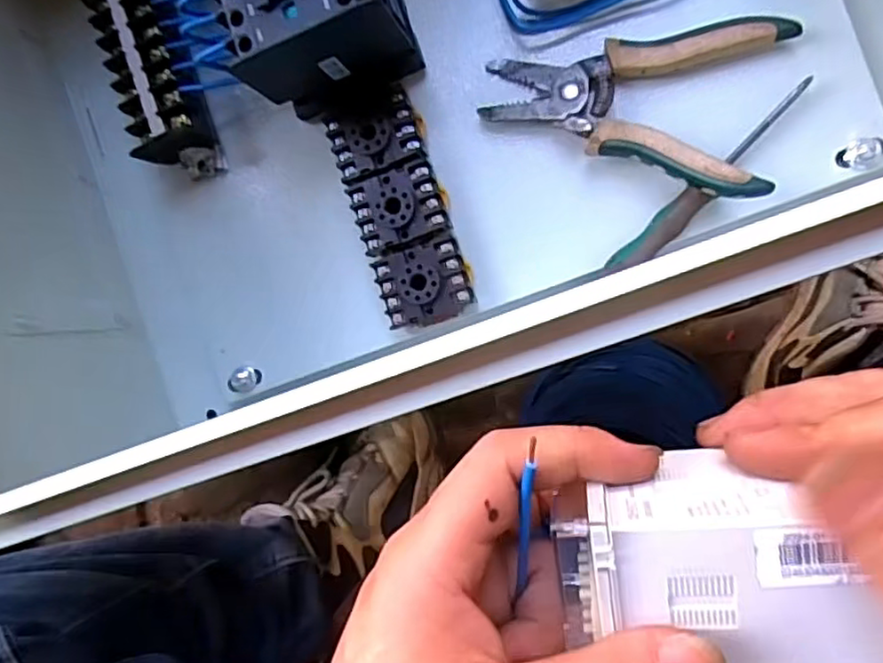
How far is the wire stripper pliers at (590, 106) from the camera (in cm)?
34.7
